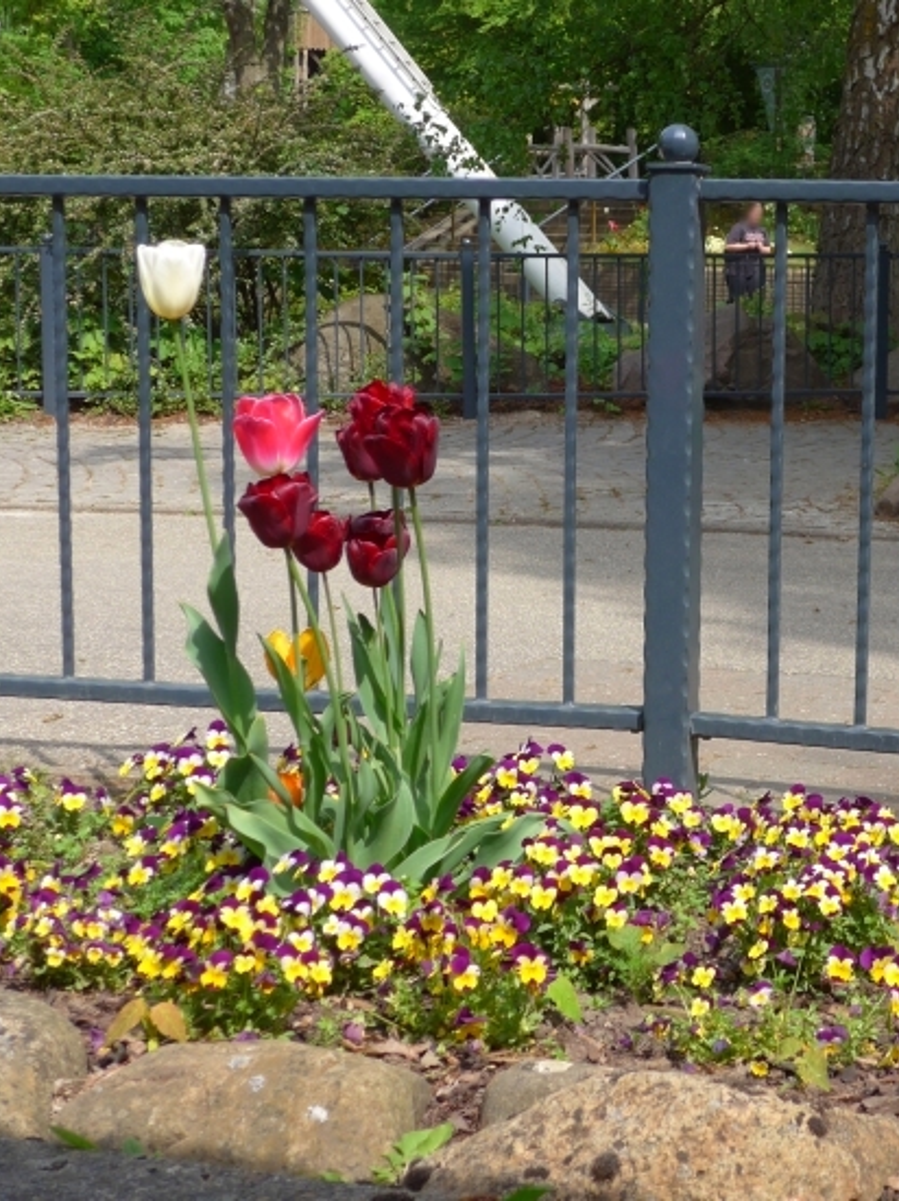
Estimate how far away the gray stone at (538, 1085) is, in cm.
318.6
